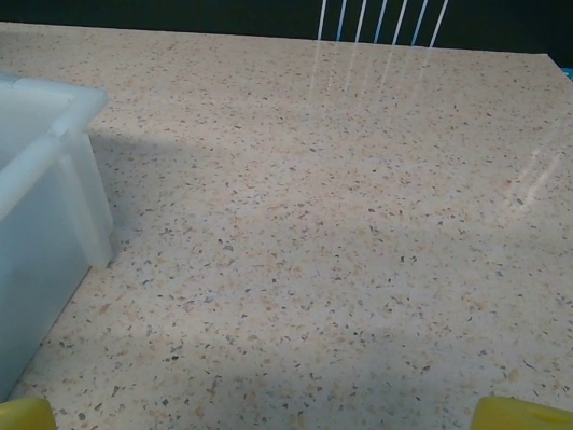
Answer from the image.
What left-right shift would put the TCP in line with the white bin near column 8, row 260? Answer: 8.9 centimetres left.
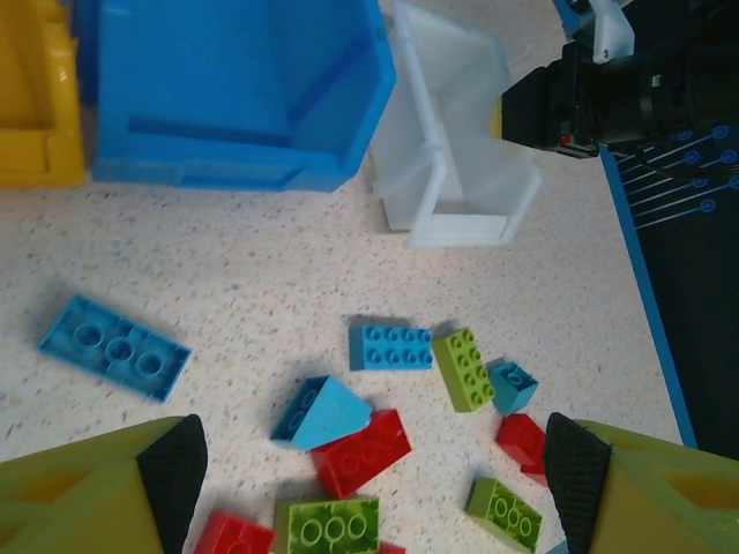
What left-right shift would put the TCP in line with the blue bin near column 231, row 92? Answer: 10.6 centimetres left.
